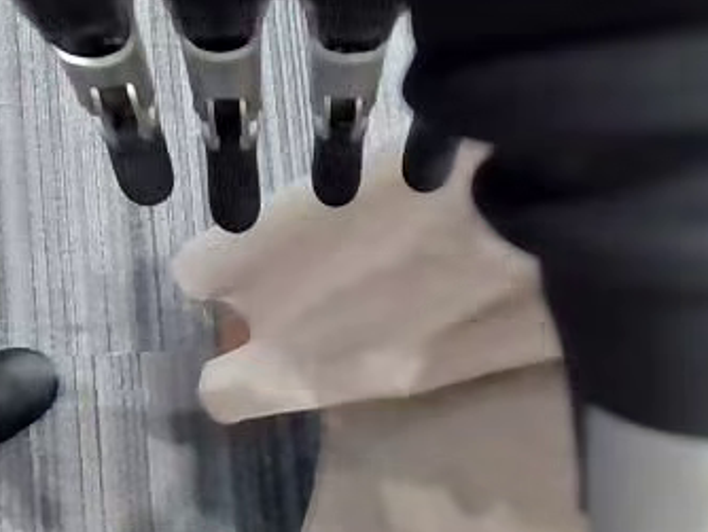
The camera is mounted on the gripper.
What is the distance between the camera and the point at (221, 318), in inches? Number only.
21.9

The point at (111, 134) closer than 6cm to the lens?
No

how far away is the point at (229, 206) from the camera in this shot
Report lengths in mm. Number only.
178

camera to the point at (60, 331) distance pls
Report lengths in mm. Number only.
544

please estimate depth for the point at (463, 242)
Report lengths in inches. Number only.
10.6

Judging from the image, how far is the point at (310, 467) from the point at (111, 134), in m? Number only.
0.534

